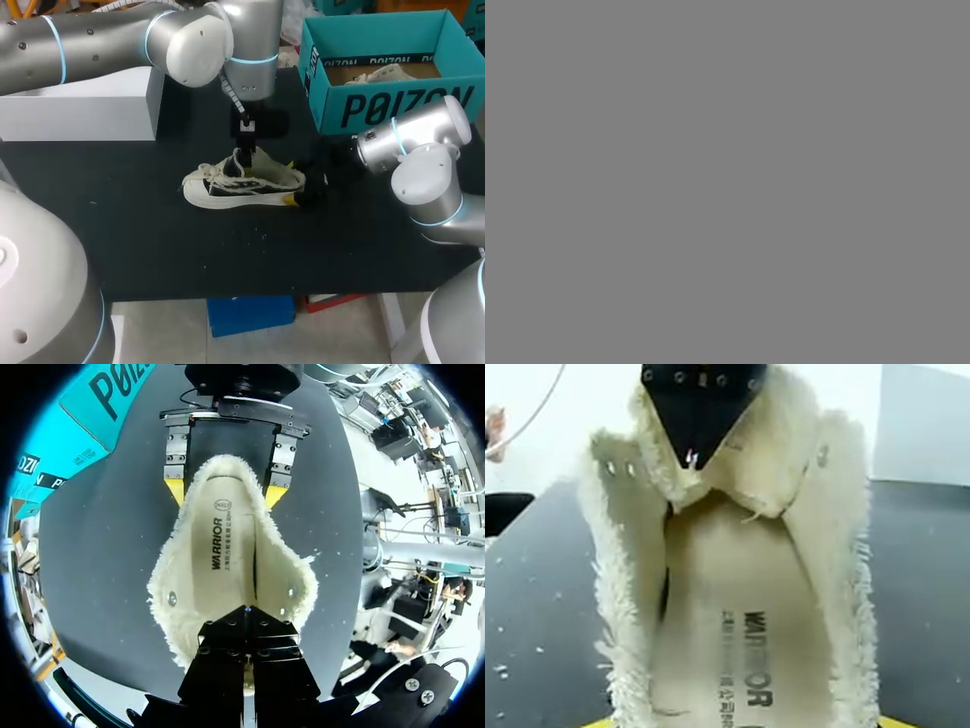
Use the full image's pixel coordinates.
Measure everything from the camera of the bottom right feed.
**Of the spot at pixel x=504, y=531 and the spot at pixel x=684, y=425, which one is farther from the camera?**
The spot at pixel x=504, y=531 is more distant.

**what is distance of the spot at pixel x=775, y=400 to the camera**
The depth is 0.135 m.

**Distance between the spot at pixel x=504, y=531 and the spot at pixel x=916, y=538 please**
About 0.380 m apart.

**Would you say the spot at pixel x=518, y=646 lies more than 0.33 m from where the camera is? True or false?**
False.

